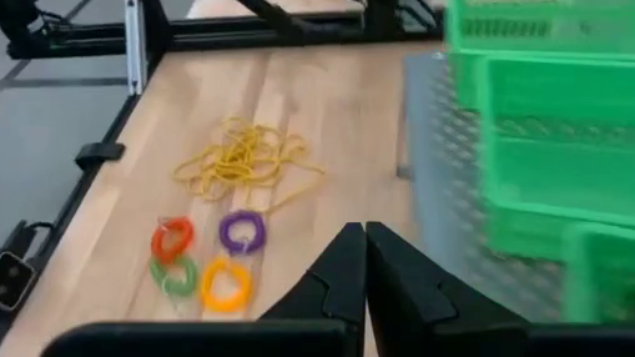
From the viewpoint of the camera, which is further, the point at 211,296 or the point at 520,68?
the point at 211,296

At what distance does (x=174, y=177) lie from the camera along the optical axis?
0.484 metres

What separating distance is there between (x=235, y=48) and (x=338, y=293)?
0.644 m

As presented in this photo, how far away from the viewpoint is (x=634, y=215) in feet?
0.733

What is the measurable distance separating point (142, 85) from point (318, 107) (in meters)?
0.277

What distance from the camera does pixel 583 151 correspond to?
9.91 inches

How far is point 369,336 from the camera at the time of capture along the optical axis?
344mm

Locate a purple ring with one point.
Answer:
[243, 232]

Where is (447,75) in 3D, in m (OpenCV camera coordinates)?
(0.103, -0.082, 0.318)

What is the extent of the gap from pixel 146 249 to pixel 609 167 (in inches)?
16.11

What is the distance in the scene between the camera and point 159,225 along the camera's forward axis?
43.1 centimetres

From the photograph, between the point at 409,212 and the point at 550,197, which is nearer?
the point at 550,197

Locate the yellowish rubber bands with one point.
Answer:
[245,157]

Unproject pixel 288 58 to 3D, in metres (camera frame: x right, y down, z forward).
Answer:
(-0.045, -0.188, 0.626)

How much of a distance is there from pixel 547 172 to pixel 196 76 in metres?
0.519

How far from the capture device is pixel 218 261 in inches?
15.75

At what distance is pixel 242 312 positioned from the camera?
371 millimetres

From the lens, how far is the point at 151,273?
0.405 meters

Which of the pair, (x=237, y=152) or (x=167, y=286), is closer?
(x=167, y=286)
